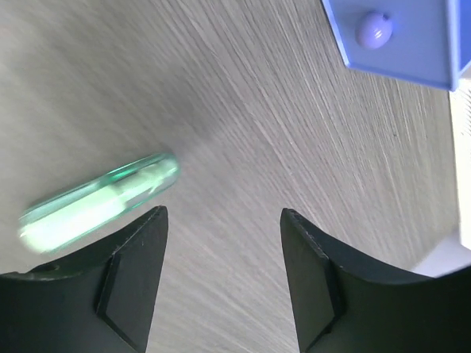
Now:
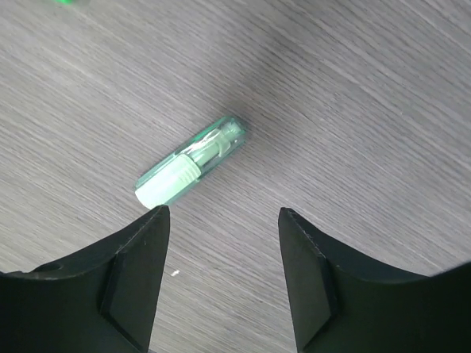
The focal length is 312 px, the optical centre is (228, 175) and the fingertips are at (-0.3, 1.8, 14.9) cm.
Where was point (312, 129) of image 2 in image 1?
[232, 177]
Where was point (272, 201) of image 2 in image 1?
[180, 238]
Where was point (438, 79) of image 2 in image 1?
[315, 154]
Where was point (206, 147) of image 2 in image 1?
[138, 182]
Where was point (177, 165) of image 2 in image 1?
[98, 198]
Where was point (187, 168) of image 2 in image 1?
[113, 204]
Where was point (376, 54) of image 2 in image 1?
[289, 127]
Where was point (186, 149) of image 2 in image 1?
[112, 182]
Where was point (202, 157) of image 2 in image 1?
[130, 191]
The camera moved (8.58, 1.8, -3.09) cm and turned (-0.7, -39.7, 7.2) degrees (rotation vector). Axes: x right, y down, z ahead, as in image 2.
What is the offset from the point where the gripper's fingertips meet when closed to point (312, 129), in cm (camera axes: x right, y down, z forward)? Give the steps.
In image 1: (232, 177)
Lens distortion: small
Without the rotation = (232, 177) rotated by (0.7, 39.7, -7.2) degrees = (493, 155)
Parallax in x = 493 - 312 = 181 px
Pixels from centre = 493 - 228 = 265 px
Depth = (focal length * move right - pixels from centre * move ahead) / parallax = (312 * 8.58 - 265 * (-3.09)) / 181 = (2676.96 - (-818.85)) / 181 = 3495.81 / 181 = 19.3 cm
Right of the camera = (x - centre x) * depth / focal length = (312 - 228) * 19.3 / 312 = 5.2 cm
Down from the camera = (y - centre y) * depth / focal length = (129 - 175) * 19.3 / 312 = -2.8 cm
Offset = (right, down, depth) - fingertips = (5.2, -2.8, 19.3) - (-0.3, 1.8, 14.9) = (5.5, -4.6, 4.4) cm
Is that point where the fingertips would close? no
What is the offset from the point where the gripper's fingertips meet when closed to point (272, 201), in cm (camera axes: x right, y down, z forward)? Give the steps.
In image 1: (180, 238)
Lens distortion: small
Without the rotation = (180, 238) rotated by (0.7, 39.7, -7.2) degrees = (425, 235)
Parallax in x = 425 - 272 = 153 px
Pixels from centre = 425 - 228 = 197 px
Depth = (focal length * move right - pixels from centre * move ahead) / parallax = (312 * 8.58 - 197 * (-3.09)) / 153 = (2676.96 - (-608.73)) / 153 = 3285.69 / 153 = 21.5 cm
Right of the camera = (x - centre x) * depth / focal length = (272 - 228) * 21.5 / 312 = 3.0 cm
Down from the camera = (y - centre y) * depth / focal length = (201 - 175) * 21.5 / 312 = 1.8 cm
Offset = (right, down, depth) - fingertips = (3.0, 1.8, 21.5) - (-0.3, 1.8, 14.9) = (3.3, 0.0, 6.6) cm
Is that point where the fingertips would close? no
